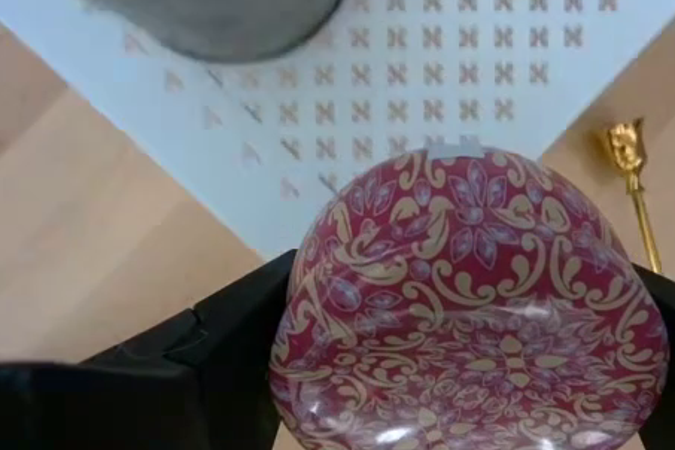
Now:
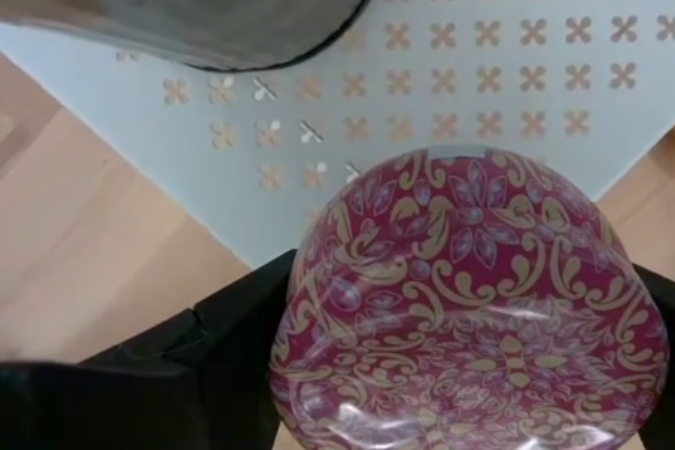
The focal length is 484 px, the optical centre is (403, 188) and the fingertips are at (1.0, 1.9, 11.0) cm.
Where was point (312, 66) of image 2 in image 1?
[290, 61]
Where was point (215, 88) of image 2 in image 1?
[208, 78]
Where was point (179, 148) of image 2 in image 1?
[174, 128]
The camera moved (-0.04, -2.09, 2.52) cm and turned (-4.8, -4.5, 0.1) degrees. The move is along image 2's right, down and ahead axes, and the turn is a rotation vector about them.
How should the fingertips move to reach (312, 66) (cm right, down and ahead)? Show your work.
Match in image 1: (290, 61)
Lens distortion: small
With the camera's turn undone = (290, 61) rotated by (4.8, 4.5, -0.1) degrees = (327, 19)
Shift in y = 19 − 66 = -47 px
Pixels from centre = 19 − 188 = -169 px
Depth = (focal length × move down − pixels from centre × move ahead) ÷ shift = (484 × (-2.09) − (-169) × 2.52) ÷ (-47) = (-1011.56 − (-425.88)) ÷ (-47) = -585.68 ÷ (-47) = 12.5 cm
Right of the camera = (x − centre x) × depth ÷ focal length = (312 − 403) × 12.5 ÷ 484 = -2.4 cm
Down from the camera = (y − centre y) × depth ÷ focal length = (66 − 188) × 12.5 ÷ 484 = -3.2 cm
From the fingertips = (right, down, depth) − fingertips = (-2.4, -3.2, 12.5) − (1.0, 1.9, 11.0) = (-3.4, -5.1, 1.5) cm
Between the fingers? no
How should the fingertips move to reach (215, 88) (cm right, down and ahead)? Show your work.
Match in image 1: (208, 78)
Lens distortion: small
With the camera's turn undone = (208, 78) rotated by (4.8, 4.5, -0.1) degrees = (247, 38)
Shift in y = 38 − 88 = -50 px
Pixels from centre = 38 − 188 = -150 px
Depth = (focal length × move down − pixels from centre × move ahead) ÷ shift = (484 × (-2.09) − (-150) × 2.52) ÷ (-50) = (-1011.56 − (-378)) ÷ (-50) = -633.56 ÷ (-50) = 12.7 cm
Right of the camera = (x − centre x) × depth ÷ focal length = (215 − 403) × 12.7 ÷ 484 = -4.9 cm
Down from the camera = (y − centre y) × depth ÷ focal length = (88 − 188) × 12.7 ÷ 484 = -2.6 cm
From the fingertips = (right, down, depth) − fingertips = (-4.9, -2.6, 12.7) − (1.0, 1.9, 11.0) = (-5.9, -4.5, 1.7) cm
Between the fingers? no
